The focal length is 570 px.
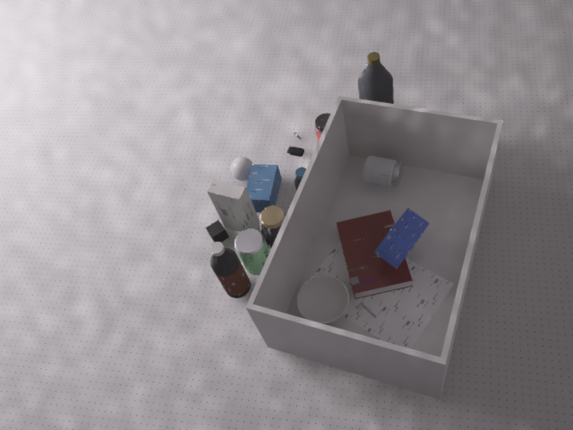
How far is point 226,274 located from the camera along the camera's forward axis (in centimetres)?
131.4

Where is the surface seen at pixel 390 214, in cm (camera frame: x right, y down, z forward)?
(26.3, -0.1, 143.0)

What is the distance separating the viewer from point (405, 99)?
66.21 inches

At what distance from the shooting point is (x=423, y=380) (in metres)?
1.127

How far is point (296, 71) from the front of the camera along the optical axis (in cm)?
183.3

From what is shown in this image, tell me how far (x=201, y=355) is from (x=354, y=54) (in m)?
1.059

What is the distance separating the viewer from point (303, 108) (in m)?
1.735

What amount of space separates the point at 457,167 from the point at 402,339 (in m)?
0.486

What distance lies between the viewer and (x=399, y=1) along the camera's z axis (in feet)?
6.352

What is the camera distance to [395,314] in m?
1.313

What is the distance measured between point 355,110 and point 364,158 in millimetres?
186

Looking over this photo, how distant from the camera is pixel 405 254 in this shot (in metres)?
1.269

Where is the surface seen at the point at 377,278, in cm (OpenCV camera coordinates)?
(21.4, 14.9, 133.9)

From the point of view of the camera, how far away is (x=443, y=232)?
140.9 cm

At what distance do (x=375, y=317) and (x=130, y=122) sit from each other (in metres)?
1.023

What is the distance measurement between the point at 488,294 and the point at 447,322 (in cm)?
12.1

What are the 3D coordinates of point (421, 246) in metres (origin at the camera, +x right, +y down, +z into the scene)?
(0.333, 0.078, 1.399)

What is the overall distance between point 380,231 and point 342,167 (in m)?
0.244
